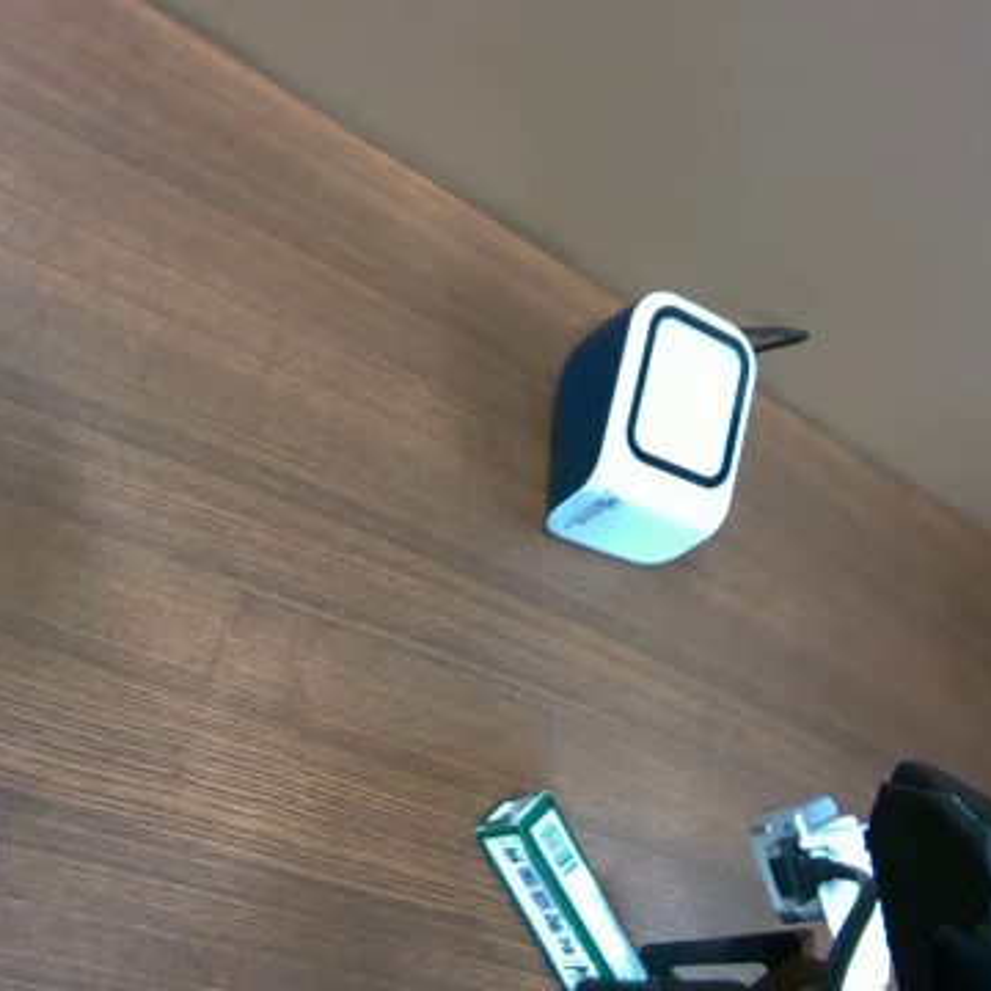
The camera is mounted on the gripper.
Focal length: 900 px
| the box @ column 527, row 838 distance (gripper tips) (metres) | 0.313 |
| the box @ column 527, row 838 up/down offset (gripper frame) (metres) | down 0.229 |
